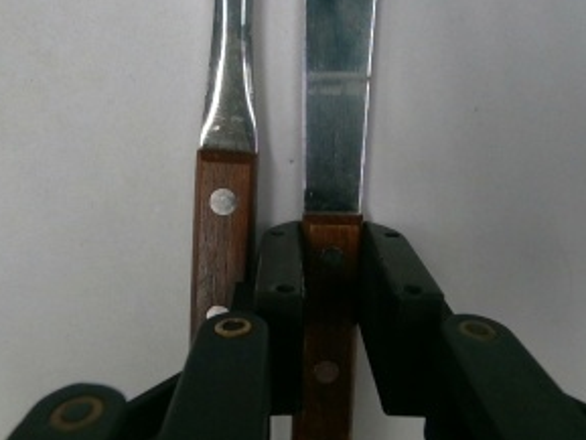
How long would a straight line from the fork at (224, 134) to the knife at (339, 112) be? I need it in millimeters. 28 millimeters
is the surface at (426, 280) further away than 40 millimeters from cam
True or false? True
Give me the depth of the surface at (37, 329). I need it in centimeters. 10.7 centimeters
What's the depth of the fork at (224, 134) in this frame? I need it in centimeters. 9.7 centimeters
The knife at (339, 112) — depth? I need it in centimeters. 8.2 centimeters
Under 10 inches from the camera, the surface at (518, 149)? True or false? True
